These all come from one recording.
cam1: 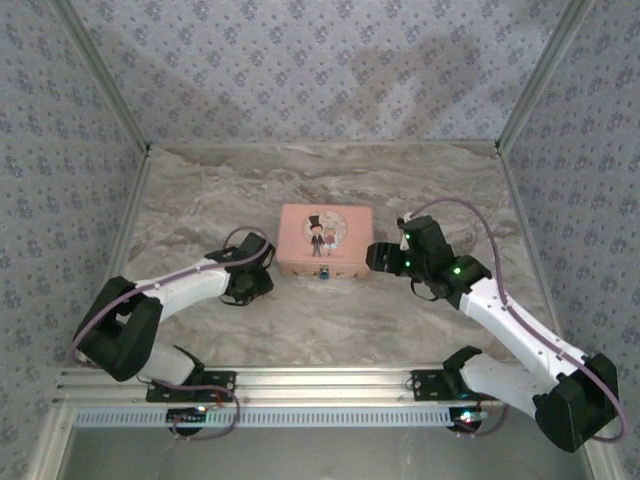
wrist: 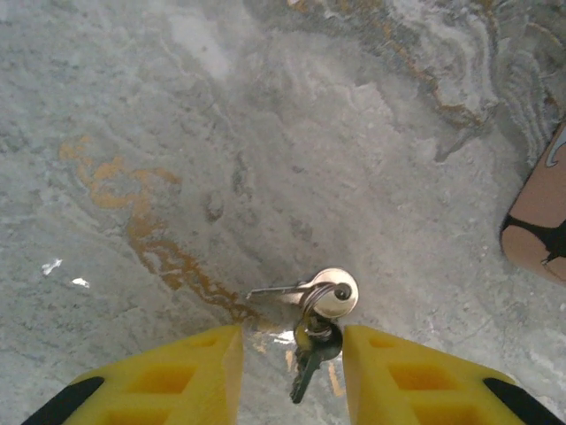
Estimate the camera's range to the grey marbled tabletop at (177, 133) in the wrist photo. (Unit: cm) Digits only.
8.2
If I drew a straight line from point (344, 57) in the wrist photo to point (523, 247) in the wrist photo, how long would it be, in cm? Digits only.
7.3
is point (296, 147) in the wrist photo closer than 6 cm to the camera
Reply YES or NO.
NO.
